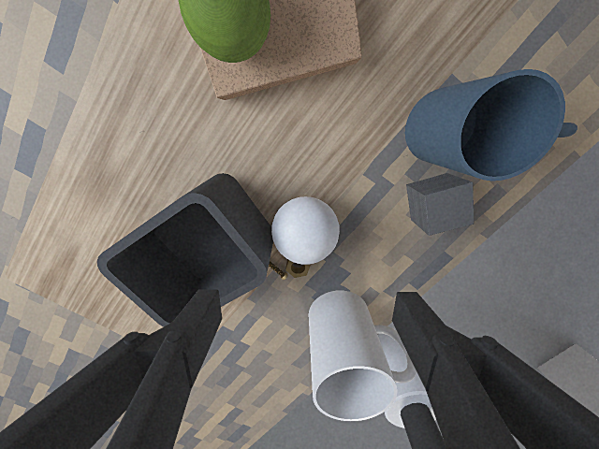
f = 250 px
The ball at (305, 230) and the block at (441, 203) sit about 5.0 in from each other.
The ball at (305, 230) appears at a camera distance of 8.3 in.
The distance separating the bolt at (278, 270) and the nut at (297, 270) is roughly 0.9 in.
